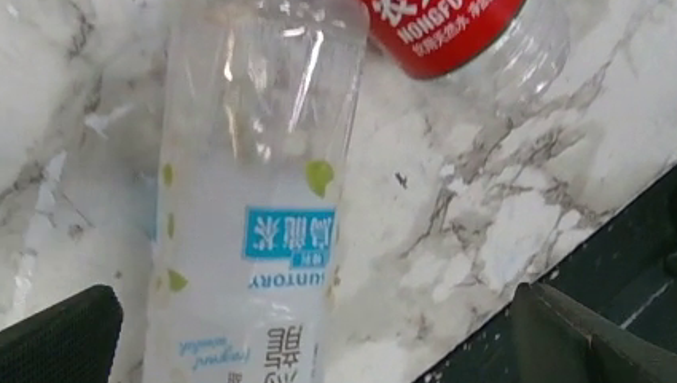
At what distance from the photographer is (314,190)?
215 millimetres

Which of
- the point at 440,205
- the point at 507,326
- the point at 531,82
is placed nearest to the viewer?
the point at 531,82

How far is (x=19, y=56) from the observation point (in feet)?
0.739

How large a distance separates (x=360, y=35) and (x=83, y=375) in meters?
0.137

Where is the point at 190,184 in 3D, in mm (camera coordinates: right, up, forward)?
(-45, 2, 210)

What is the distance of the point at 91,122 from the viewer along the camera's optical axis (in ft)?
0.785

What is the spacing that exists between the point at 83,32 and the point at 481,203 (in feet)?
0.641

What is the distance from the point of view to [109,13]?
0.237 m

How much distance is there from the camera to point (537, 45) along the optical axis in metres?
0.255

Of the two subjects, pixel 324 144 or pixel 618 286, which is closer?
pixel 324 144

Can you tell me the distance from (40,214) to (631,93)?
30.6 cm

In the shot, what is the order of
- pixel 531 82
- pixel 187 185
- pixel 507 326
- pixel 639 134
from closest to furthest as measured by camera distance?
pixel 187 185 → pixel 531 82 → pixel 507 326 → pixel 639 134

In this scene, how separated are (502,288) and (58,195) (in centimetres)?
21.9

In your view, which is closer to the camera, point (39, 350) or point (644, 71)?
point (39, 350)

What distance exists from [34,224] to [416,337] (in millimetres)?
179

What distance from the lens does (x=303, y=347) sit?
0.731 feet

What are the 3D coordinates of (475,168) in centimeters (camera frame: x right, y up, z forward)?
(6.6, 1.1, 33.1)

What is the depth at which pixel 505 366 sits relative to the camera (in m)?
0.363

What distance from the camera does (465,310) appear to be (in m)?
0.342

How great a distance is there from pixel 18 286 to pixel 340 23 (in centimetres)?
14.0

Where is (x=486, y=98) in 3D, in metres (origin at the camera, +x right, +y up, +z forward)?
(0.059, 0.037, 0.273)

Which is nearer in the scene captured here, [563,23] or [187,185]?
[187,185]

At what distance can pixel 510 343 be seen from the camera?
363 millimetres
